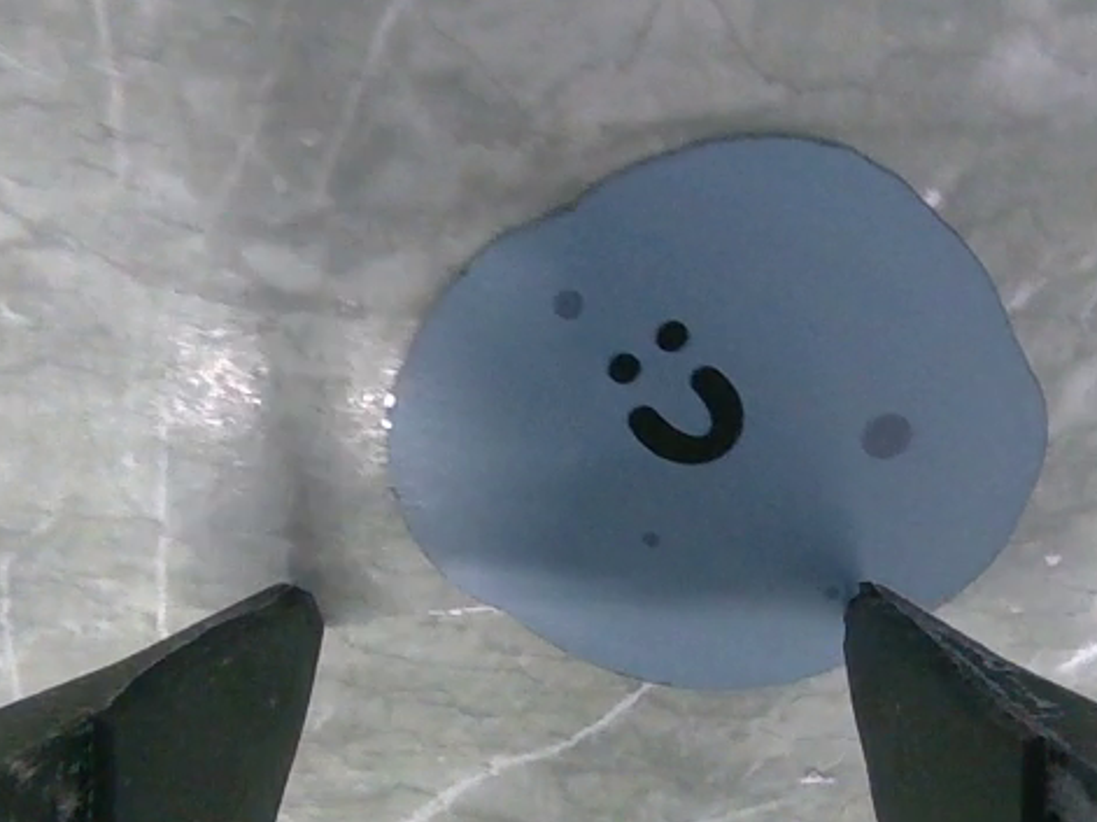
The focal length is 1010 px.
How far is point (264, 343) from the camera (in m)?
0.13
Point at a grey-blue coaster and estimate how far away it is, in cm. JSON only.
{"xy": [720, 413], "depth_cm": 13.8}
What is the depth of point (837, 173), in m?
0.12
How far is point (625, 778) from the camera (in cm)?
17.2
